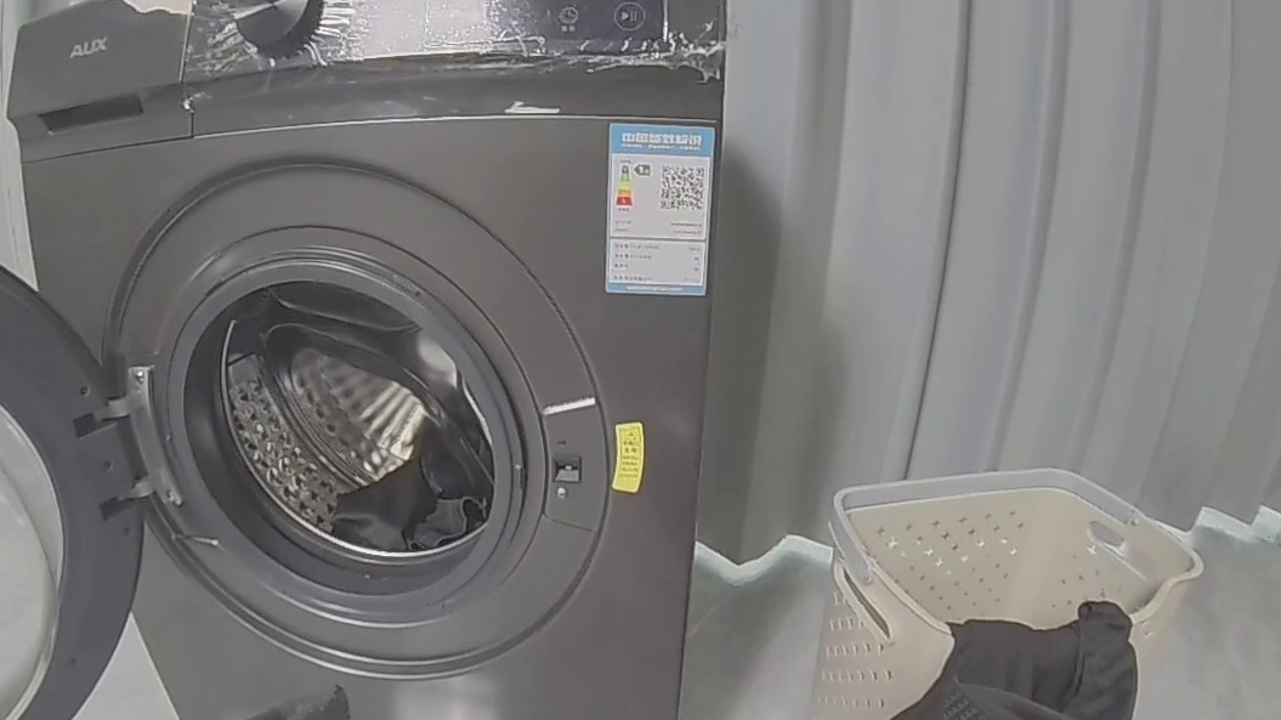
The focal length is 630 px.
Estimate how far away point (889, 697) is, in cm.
53.7
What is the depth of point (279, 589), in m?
0.531
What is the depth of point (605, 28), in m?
0.360
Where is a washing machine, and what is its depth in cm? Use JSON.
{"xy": [564, 665], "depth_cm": 53.5}
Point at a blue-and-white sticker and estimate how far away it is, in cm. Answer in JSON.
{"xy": [661, 209], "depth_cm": 40.5}
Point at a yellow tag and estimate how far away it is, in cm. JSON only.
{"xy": [625, 455], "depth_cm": 46.3}
